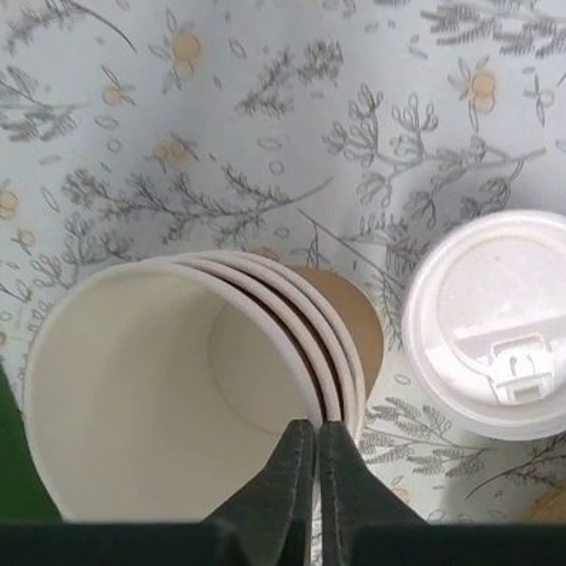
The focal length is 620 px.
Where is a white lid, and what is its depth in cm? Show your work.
Pixel: (522, 302)
Edges: (521, 211), (521, 438)
Apparent size = 438 - 211 = 227 px
Real size ~ 9.2 cm
Depth = focal length * real size / apparent size = 620 * 9.2 / 227 = 25.1 cm
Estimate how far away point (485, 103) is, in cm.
28.1
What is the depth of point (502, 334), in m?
0.258
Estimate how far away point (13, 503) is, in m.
0.295
